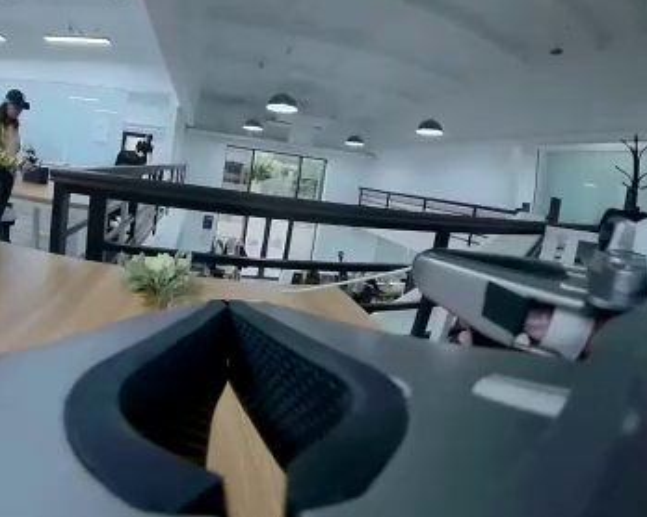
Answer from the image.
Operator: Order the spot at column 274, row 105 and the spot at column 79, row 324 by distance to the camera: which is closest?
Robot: spot at column 79, row 324
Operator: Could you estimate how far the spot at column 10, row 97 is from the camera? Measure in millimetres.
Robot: 1028
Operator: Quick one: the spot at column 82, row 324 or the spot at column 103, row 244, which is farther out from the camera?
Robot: spot at column 103, row 244
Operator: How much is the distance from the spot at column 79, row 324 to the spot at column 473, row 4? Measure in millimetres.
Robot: 5043
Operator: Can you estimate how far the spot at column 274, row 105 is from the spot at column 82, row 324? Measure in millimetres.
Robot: 4415
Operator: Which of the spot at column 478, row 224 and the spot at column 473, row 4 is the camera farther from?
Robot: spot at column 473, row 4
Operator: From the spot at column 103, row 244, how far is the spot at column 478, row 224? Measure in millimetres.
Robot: 1556
